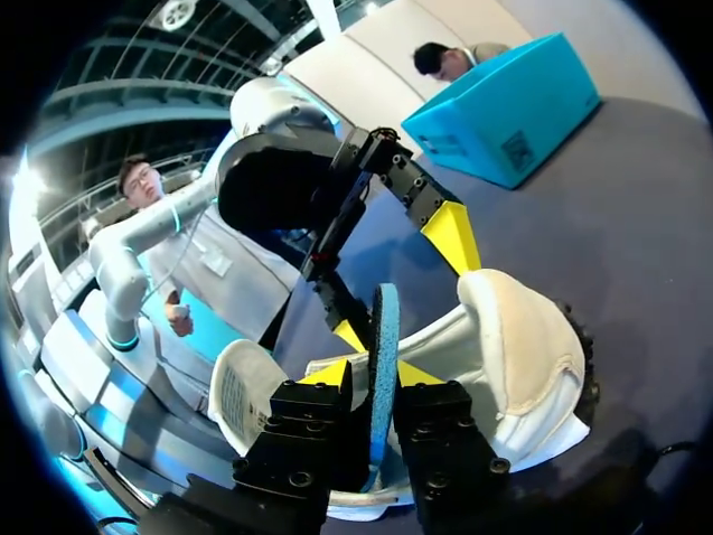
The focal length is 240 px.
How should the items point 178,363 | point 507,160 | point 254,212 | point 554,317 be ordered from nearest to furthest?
point 554,317 → point 254,212 → point 507,160 → point 178,363

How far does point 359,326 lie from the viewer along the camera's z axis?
16.7 cm

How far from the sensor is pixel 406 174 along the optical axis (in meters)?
0.117

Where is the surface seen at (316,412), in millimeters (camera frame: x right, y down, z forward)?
(-15, 50, 70)

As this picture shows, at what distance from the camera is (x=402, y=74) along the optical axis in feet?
4.909

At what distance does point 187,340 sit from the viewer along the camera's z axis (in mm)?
1823

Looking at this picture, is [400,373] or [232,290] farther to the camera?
[232,290]

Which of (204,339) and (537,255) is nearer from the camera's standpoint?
(537,255)

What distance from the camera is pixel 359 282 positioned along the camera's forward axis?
457 mm

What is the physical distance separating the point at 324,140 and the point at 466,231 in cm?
12.9

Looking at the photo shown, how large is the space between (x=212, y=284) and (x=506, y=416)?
39.35 inches

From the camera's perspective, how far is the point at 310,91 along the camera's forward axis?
1.405 m

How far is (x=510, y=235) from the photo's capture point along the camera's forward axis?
0.215 metres

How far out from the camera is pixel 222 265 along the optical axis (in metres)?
0.841

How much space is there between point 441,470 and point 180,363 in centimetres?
259.0

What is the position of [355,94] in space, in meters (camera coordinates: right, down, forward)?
(-0.033, -1.371, 1.505)

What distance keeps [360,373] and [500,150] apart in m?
0.287
